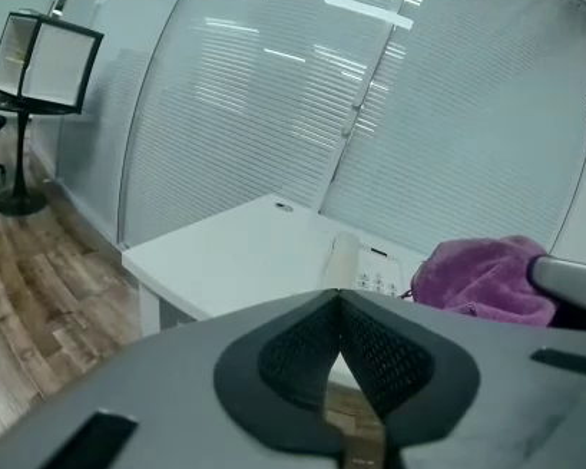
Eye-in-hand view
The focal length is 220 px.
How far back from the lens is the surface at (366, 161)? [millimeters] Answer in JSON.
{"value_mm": 727}
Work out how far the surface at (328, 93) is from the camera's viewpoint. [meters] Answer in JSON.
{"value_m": 0.672}
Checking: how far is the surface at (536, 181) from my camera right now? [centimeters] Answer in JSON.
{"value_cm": 53.3}
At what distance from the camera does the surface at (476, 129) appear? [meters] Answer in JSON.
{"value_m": 0.557}
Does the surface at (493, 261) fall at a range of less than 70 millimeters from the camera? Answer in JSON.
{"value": false}
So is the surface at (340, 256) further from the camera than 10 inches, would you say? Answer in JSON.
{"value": true}
